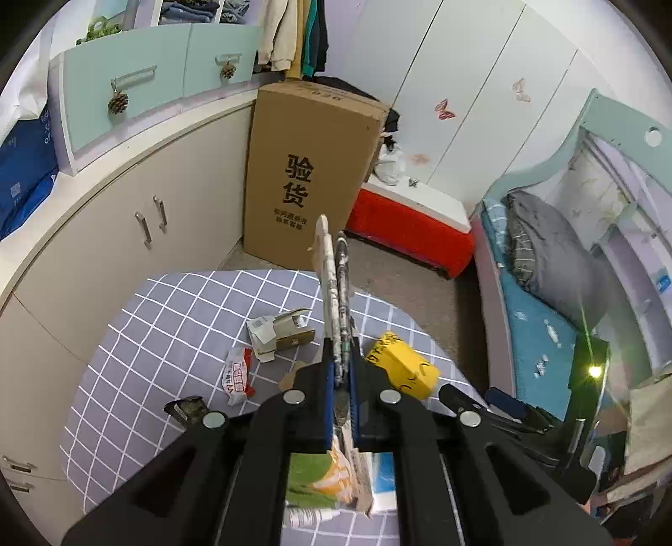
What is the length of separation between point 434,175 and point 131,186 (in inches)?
60.78

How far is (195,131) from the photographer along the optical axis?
52.6 cm

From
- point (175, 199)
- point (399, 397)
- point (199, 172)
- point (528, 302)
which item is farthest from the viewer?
point (528, 302)

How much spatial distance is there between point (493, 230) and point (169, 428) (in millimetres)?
1619

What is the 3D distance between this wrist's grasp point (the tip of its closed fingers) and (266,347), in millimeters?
174

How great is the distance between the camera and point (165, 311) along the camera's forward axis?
0.935ft

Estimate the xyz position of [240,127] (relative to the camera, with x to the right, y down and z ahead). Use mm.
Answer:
(-339, -531, 732)

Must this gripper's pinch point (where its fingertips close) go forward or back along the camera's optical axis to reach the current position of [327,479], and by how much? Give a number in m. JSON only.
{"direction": "forward", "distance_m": 0.065}

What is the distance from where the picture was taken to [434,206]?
4.313ft

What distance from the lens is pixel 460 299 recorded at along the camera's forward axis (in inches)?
59.06

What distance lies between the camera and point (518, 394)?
68.9 cm

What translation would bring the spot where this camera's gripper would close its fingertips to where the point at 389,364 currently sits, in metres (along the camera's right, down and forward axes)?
(0.062, 0.066, 0.163)

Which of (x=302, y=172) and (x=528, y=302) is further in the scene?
(x=528, y=302)

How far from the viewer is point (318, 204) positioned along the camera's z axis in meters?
0.977

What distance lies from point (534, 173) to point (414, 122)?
2.717 feet

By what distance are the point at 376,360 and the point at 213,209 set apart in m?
0.812

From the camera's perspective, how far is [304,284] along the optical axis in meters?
0.376

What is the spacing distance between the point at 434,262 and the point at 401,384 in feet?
4.311

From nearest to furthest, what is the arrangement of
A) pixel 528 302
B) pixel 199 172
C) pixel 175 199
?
pixel 175 199
pixel 199 172
pixel 528 302

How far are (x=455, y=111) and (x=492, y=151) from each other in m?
0.332

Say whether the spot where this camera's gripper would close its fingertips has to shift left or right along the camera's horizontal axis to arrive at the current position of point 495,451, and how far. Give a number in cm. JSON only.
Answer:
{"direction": "right", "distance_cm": 4.2}

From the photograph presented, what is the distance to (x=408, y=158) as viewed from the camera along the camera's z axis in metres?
1.406

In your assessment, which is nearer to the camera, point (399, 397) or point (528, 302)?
point (399, 397)

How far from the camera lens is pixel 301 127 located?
0.743 m

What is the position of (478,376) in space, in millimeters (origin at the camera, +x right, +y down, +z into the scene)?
(750, 512, 1174)

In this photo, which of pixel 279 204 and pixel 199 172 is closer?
pixel 199 172

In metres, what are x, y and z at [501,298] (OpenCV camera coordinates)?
(0.743, 0.083, 1.010)
